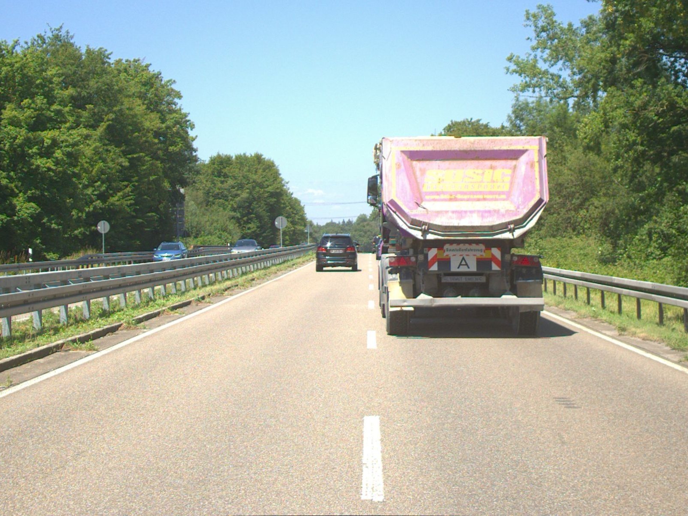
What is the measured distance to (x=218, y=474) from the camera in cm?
970

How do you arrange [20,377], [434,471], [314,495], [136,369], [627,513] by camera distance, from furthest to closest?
[136,369]
[20,377]
[434,471]
[314,495]
[627,513]

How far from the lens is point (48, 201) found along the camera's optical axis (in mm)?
78002

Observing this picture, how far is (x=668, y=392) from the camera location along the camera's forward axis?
49.4ft

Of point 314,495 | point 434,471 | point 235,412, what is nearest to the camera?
point 314,495

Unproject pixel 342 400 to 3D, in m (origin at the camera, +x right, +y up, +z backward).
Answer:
(-0.02, -1.37, -14.16)

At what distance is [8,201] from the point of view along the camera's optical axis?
72.7 meters

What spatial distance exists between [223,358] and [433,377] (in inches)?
147

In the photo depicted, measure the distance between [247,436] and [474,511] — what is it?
351 centimetres

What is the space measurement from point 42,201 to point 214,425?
64.9 metres

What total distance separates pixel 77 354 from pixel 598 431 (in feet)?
31.7

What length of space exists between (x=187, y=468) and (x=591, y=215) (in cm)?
5740

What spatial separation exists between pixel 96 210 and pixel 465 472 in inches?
2767

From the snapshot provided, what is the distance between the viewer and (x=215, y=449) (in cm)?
1083

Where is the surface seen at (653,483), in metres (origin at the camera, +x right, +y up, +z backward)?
(1.97, -1.43, -9.40)

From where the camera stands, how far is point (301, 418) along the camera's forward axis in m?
12.8

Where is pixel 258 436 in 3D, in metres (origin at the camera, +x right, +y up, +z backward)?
(-0.68, -1.39, -11.59)

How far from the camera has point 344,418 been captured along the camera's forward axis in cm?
1281

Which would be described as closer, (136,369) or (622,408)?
(622,408)

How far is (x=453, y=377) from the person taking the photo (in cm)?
1662

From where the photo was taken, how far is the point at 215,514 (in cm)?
826

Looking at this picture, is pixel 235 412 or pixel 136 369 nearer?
pixel 235 412

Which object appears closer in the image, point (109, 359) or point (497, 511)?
point (497, 511)
